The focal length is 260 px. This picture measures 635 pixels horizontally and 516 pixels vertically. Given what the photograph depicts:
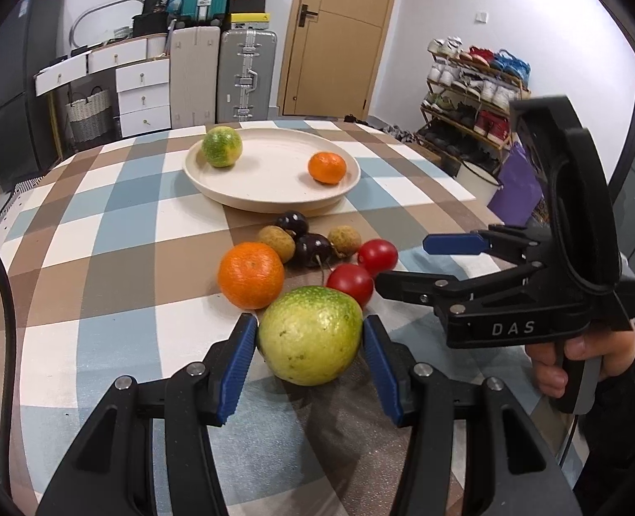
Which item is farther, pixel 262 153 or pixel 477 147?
pixel 477 147

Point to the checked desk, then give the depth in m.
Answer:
[109,242], 0.164 m

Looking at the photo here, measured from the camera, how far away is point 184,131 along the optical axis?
350mm

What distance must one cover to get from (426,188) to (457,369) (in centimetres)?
26.2

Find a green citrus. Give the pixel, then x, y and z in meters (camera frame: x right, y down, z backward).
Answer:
(222,146), at (-0.100, -0.117, -0.238)

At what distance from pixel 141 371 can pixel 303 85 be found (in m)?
2.37

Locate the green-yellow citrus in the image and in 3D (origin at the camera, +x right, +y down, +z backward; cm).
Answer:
(310,335), at (-0.3, 3.1, -10.0)

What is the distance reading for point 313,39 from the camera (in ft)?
5.16

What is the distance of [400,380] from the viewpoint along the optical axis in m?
0.07

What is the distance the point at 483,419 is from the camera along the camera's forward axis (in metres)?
0.05

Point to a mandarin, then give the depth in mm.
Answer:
(251,275), 136 mm

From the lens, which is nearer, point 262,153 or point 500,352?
point 500,352

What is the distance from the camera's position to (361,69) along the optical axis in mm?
1930

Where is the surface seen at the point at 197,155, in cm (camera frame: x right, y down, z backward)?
(-13.6, -11.6, -25.1)

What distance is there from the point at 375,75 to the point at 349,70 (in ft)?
1.00

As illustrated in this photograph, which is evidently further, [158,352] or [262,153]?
[262,153]

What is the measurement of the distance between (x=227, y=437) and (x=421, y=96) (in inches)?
94.90

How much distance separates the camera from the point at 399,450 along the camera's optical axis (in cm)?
10.6

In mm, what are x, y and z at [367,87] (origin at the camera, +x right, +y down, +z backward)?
(512, -1687, -2106)

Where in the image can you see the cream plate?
(270, 192)

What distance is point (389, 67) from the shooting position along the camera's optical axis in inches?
77.45

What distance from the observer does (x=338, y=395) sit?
0.13m
